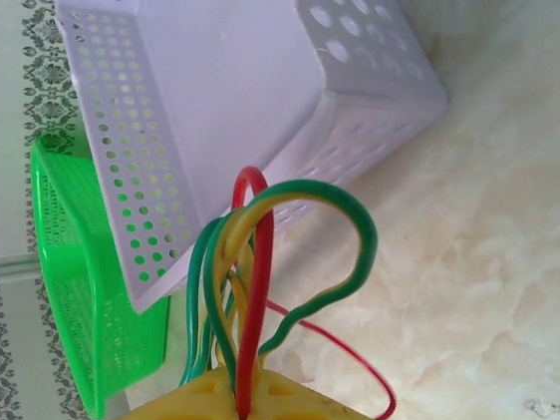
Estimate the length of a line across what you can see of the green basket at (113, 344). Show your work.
Physical size ≈ 31.4 cm
Edge pixels: (61, 154), (134, 381)
Size in the image = sqrt((134 - 61)^2 + (381 - 154)^2) = 238 px
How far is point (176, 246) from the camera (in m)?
0.343
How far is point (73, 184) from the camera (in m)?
0.460
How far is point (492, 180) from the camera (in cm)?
15.6
